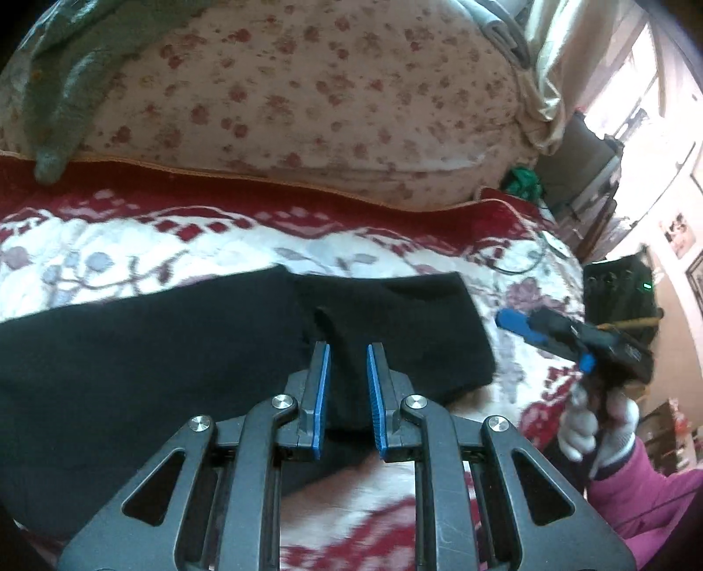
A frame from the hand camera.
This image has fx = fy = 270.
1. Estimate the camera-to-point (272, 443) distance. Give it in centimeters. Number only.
6.3
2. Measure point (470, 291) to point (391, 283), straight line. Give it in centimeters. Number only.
23.5
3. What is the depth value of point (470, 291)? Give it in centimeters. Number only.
40.8
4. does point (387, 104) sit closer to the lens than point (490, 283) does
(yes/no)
Yes.
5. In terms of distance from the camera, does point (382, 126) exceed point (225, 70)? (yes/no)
Yes.
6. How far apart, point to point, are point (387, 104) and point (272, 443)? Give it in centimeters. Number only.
52.4
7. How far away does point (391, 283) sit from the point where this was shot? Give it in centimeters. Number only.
23.6
